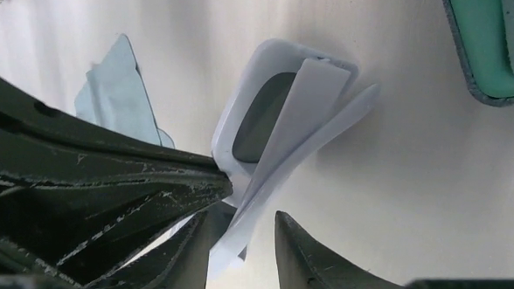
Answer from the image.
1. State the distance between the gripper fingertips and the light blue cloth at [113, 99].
about 18.3cm
